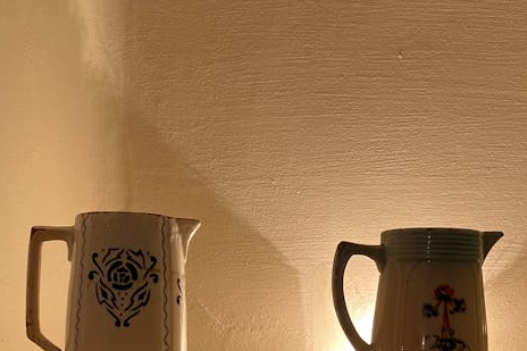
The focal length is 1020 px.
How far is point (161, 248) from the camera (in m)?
1.009
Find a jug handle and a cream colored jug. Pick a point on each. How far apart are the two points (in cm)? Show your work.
Jug handle: at (35, 284), depth ≈ 101.0 cm
Cream colored jug: at (119, 308), depth ≈ 98.2 cm
Offset in the image plane ≈ 9.4 cm
Depth offset = 101.0 - 98.2 = 2.8 cm
Total distance = √(offset in the image plane² + depth offset²) = √(9.4² + 2.8²) = 9.8 cm
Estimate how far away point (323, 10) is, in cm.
126.2
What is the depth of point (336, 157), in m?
1.260
